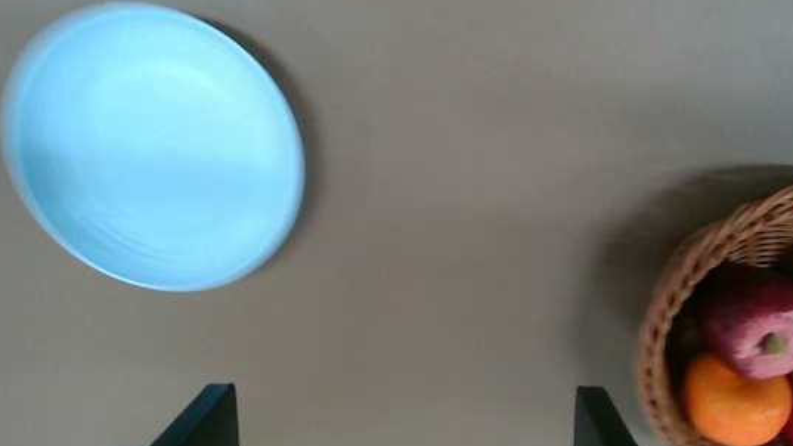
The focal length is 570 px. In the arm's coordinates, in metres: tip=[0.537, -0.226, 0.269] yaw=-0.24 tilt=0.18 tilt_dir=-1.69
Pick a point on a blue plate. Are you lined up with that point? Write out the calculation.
Blue plate: at (152, 143)
Where the gripper would land: (419, 190)
Gap right in the image ≈ -0.190 m
Gap up in the image ≈ 0.039 m
Image right, in the arm's axes = (cos(yaw), sin(yaw)) = (cos(-0.24), sin(-0.24)) = (0.971, -0.238)
Image up, in the arm's axes = (-sin(yaw), cos(yaw)) = (0.238, 0.971)
Move = gap right × image right + gap up × image up = -0.190 × (0.971, -0.238) + 0.039 × (0.238, 0.971) = (-0.175, 0.083) m
Target = tip + move = (0.537, -0.226) + (-0.175, 0.083) = (0.362, -0.143) m
Distance to move = √((-0.175)² + 0.083²) = 0.194 m
Lined up (within 0.02 m)? 0.194 ≥ 0.02, so no
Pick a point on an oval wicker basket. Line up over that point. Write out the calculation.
Oval wicker basket: at (740, 234)
Where the gripper would land: (419, 190)
Gap right in the image ≈ 0.209 m
Gap up in the image ≈ -0.017 m
Image right, in the arm's axes = (cos(yaw), sin(yaw)) = (cos(-0.24), sin(-0.24)) = (0.971, -0.238)
Image up, in the arm's axes = (-sin(yaw), cos(yaw)) = (0.238, 0.971)
Move = gap right × image right + gap up × image up = 0.209 × (0.971, -0.238) + (-0.017) × (0.238, 0.971) = (0.199, -0.066) m
Target = tip + move = (0.537, -0.226) + (0.199, -0.066) = (0.736, -0.292) m
Distance to move = √(0.199² + (-0.066)²) = 0.210 m
Lined up already (within 0.02 m)? 0.210 ≥ 0.02, so no
